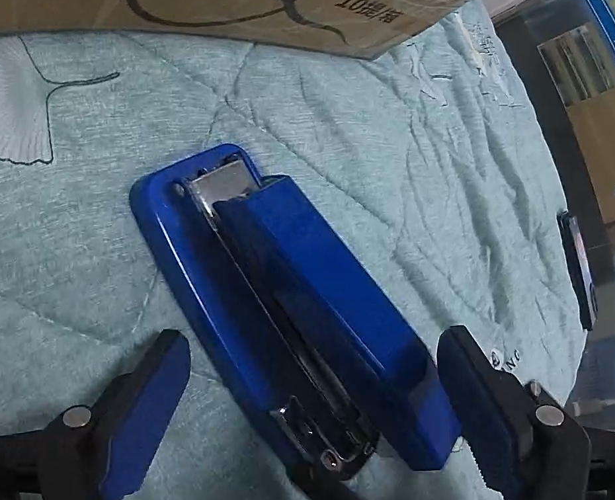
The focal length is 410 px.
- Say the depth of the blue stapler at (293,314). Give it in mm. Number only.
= 123
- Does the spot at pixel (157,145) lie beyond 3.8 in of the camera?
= Yes
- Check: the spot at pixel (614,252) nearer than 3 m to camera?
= Yes
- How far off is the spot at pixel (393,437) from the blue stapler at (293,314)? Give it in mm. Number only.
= 52
